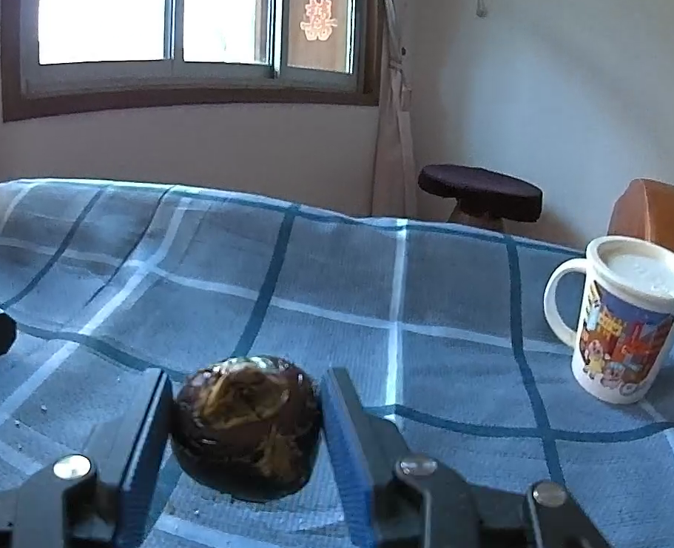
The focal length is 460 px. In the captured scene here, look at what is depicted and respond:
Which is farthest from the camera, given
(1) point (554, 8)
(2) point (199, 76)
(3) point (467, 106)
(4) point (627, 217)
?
(3) point (467, 106)

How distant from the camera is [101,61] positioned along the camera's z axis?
1.15m

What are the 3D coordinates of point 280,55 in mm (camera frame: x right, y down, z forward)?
(-210, -928, 1766)

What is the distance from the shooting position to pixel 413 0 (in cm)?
227.3

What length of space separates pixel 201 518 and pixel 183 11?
1.61 meters

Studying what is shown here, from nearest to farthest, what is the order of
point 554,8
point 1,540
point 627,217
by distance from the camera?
point 1,540 → point 627,217 → point 554,8

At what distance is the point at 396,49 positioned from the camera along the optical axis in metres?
2.22

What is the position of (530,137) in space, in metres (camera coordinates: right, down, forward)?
(1.074, -0.711, 2.223)

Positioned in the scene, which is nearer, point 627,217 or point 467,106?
point 627,217

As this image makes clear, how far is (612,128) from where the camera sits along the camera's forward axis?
193.0 cm

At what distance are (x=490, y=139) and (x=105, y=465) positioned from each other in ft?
8.48

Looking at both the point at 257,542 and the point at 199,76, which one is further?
the point at 199,76

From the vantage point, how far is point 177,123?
4.619 ft

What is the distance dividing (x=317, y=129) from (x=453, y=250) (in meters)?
1.77

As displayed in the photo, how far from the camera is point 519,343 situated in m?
0.35

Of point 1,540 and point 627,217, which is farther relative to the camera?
point 627,217

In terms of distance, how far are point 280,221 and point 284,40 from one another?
5.404 feet

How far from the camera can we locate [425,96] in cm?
249.7

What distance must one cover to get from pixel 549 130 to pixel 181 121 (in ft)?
6.05

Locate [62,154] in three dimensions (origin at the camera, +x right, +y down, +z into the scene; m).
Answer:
(-0.781, -0.352, 1.103)

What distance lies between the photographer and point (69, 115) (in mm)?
1082

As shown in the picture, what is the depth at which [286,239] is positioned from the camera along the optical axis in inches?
15.62

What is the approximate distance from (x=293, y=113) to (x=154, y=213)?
5.220ft
